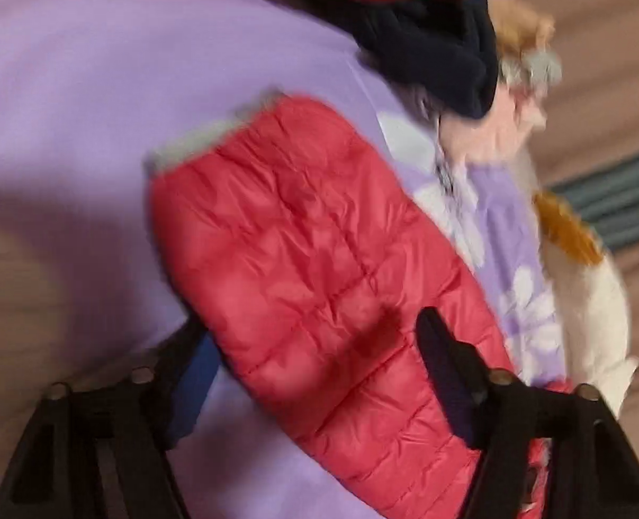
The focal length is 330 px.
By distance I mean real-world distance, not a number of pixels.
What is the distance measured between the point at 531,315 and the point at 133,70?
56.3cm

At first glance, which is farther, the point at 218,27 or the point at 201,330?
the point at 218,27

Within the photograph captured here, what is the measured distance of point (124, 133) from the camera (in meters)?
0.091

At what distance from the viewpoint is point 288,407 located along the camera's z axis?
104 mm

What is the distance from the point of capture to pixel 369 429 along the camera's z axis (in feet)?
0.372

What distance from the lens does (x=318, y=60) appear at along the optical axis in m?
0.185

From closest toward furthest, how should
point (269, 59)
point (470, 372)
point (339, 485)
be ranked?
point (470, 372)
point (339, 485)
point (269, 59)

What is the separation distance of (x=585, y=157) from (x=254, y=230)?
1.324 m

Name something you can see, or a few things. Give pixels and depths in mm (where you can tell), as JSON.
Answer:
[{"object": "purple flowered sheet", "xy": [63, 68]}, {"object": "navy cuff", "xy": [433, 42], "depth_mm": 214}]

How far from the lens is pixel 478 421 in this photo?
68mm

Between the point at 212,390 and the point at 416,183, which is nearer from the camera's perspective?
the point at 212,390

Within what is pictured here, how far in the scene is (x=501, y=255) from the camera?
41.7 cm

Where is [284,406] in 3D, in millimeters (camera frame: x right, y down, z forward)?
(-12, 51, 104)

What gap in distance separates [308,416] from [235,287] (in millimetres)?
52

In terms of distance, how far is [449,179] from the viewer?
1.059 ft

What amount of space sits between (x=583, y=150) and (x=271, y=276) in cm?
132.1

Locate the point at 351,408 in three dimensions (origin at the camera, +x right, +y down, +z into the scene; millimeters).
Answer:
(12, 56, 112)

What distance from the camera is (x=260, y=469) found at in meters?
0.099
